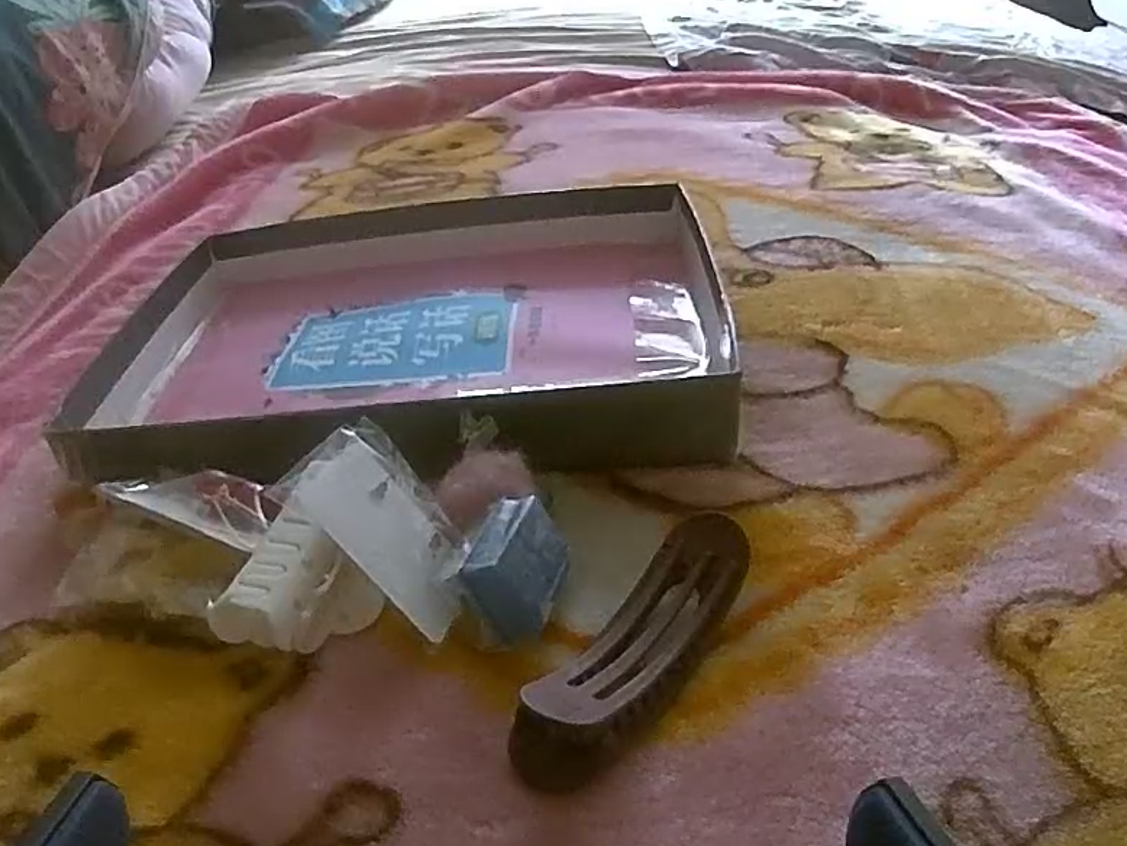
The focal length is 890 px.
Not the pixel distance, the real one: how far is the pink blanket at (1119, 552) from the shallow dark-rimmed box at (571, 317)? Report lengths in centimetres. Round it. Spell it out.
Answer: twenty-nine centimetres
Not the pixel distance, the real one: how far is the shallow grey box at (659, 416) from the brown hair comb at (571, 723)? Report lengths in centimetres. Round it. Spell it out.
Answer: fifteen centimetres
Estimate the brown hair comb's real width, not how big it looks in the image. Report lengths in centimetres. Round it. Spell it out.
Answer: three centimetres
